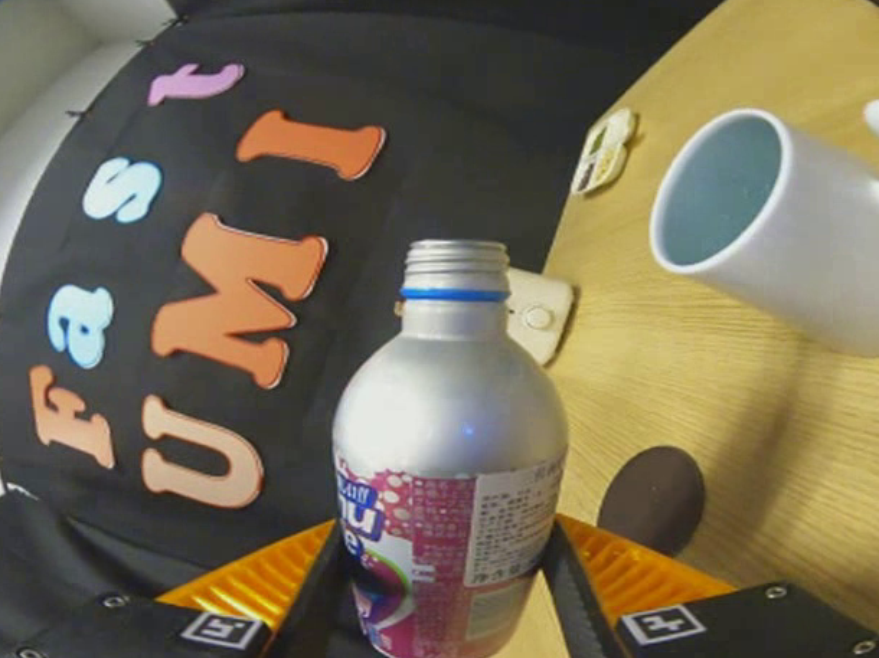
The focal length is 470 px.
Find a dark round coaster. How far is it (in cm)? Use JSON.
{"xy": [657, 487], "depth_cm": 24.4}
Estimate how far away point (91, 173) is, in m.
0.832
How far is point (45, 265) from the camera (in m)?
0.875
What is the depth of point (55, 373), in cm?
92.3
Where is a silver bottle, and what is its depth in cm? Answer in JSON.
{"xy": [447, 415], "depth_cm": 10.4}
